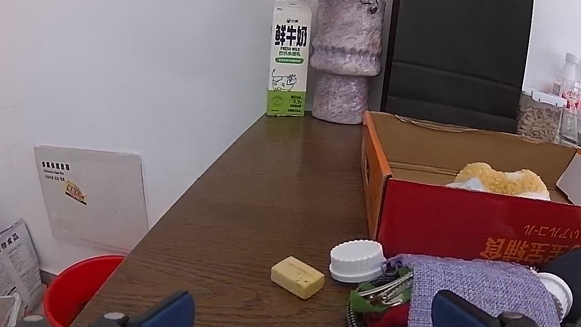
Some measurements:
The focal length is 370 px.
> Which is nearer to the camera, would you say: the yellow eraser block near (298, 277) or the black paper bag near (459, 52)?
The yellow eraser block.
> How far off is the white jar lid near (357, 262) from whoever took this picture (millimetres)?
About 253 mm from the camera.
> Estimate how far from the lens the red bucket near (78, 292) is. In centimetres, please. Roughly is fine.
Close to 89 cm.
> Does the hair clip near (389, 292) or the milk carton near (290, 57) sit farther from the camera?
The milk carton, by depth.
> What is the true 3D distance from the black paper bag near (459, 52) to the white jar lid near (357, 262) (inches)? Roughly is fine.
The distance is about 20 in.
